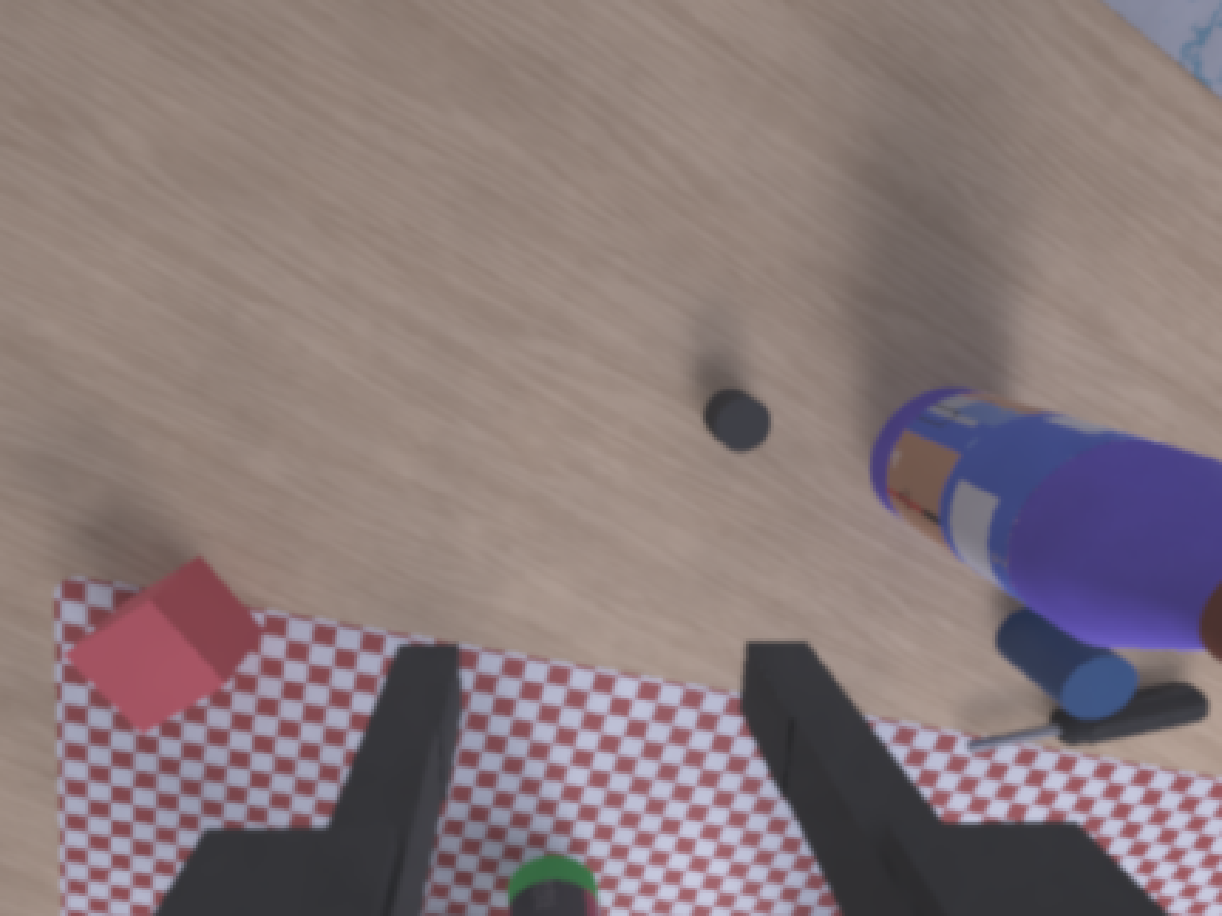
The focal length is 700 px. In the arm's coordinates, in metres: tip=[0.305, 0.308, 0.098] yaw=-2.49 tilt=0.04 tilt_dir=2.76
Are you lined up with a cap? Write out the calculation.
Cap: at (738, 421)
Going straight down, the gripper lands at: (556, 434)
Offset right in the image ~ 0.067 m
Offset up in the image ~ 0.009 m
Image right, in the arm's axes = (cos(yaw), sin(yaw)) = (cos(-2.49), sin(-2.49)) = (-0.795, -0.606)
Image up, in the arm's axes = (-sin(yaw), cos(yaw)) = (0.606, -0.795)
Move = offset right * image right + offset up * image up = 0.067 * (-0.795, -0.606) + 0.009 * (0.606, -0.795) = (-0.048, -0.048) m
Goal = tip + move = (0.305, 0.308) + (-0.048, -0.048) = (0.257, 0.260) m
Length of the move = sqrt((-0.048)**2 + (-0.048)**2) = 0.068 m
Lined up (within 0.02 m)? 0.068 >= 0.02, so no
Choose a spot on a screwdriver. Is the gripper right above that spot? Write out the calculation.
Screwdriver: at (1132, 718)
Going straight down, the gripper lands at: (556, 434)
Offset right in the image ~ 0.260 m
Offset up in the image ~ -0.131 m
Image right, in the arm's axes = (cos(yaw), sin(yaw)) = (cos(-2.49), sin(-2.49)) = (-0.795, -0.606)
Image up, in the arm's axes = (-sin(yaw), cos(yaw)) = (0.606, -0.795)
Move = offset right * image right + offset up * image up = 0.260 * (-0.795, -0.606) + (-0.131) * (0.606, -0.795) = (-0.286, -0.053) m
Goal = tip + move = (0.305, 0.308) + (-0.286, -0.053) = (0.019, 0.255) m
Length of the move = sqrt((-0.286)**2 + (-0.053)**2) = 0.291 m
Lined up (within 0.02 m)? 0.291 >= 0.02, so no
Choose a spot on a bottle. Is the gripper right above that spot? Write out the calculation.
Bottle: at (1127, 540)
Going straight down, the gripper lands at: (556, 434)
Offset right in the image ~ 0.139 m
Offset up in the image ~ -0.002 m
Image right, in the arm's axes = (cos(yaw), sin(yaw)) = (cos(-2.49), sin(-2.49)) = (-0.795, -0.606)
Image up, in the arm's axes = (-sin(yaw), cos(yaw)) = (0.606, -0.795)
Move = offset right * image right + offset up * image up = 0.139 * (-0.795, -0.606) + (-0.002) * (0.606, -0.795) = (-0.112, -0.083) m
Goal = tip + move = (0.305, 0.308) + (-0.112, -0.083) = (0.193, 0.225) m
Length of the move = sqrt((-0.112)**2 + (-0.083)**2) = 0.139 m
Lined up (within 0.02 m)? 0.139 >= 0.02, so no
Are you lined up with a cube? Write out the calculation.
Cube: at (168, 645)
Going straight down, the gripper lands at: (556, 434)
Offset right in the image ~ -0.148 m
Offset up in the image ~ -0.069 m
Image right, in the arm's axes = (cos(yaw), sin(yaw)) = (cos(-2.49), sin(-2.49)) = (-0.795, -0.606)
Image up, in the arm's axes = (-sin(yaw), cos(yaw)) = (0.606, -0.795)
Move = offset right * image right + offset up * image up = -0.148 * (-0.795, -0.606) + (-0.069) * (0.606, -0.795) = (0.076, 0.145) m
Goal = tip + move = (0.305, 0.308) + (0.076, 0.145) = (0.381, 0.453) m
Length of the move = sqrt(0.076**2 + 0.145**2) = 0.164 m
Lined up (within 0.02 m)? 0.164 >= 0.02, so no
